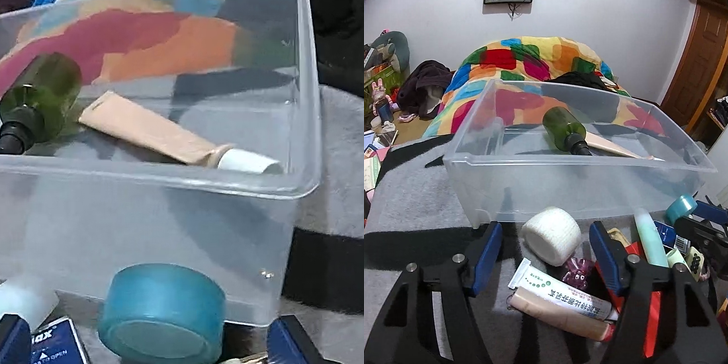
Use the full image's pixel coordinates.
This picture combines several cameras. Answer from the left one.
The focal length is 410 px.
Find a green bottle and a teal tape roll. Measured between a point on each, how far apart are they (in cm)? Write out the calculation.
Green bottle: at (42, 94), depth ~ 22.1 cm
Teal tape roll: at (164, 312), depth ~ 11.3 cm
Offset in the image plane ~ 11.7 cm
Depth offset = 22.1 - 11.3 = 10.8 cm
Distance = sqrt(offset in the image plane**2 + depth offset**2) = sqrt(11.7**2 + 10.8**2) = 15.9 cm
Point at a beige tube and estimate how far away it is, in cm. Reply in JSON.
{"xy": [161, 135], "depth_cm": 21.0}
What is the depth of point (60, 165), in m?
0.10
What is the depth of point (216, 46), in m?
0.22
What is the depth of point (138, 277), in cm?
12.2
